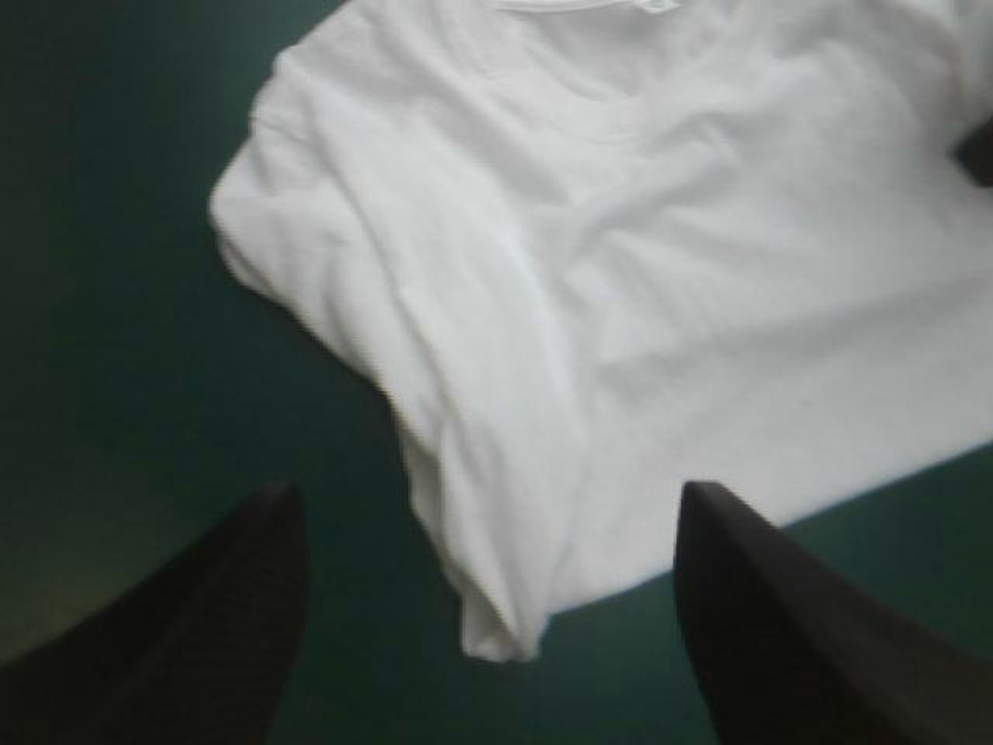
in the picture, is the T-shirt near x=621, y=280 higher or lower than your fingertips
Higher.
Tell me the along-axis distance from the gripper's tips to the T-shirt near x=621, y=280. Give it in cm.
24 cm.
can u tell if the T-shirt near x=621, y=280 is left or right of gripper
Right.
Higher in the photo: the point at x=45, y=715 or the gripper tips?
The gripper tips.
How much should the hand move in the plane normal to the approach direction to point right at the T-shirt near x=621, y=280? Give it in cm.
6 cm to the right, 3 cm down.
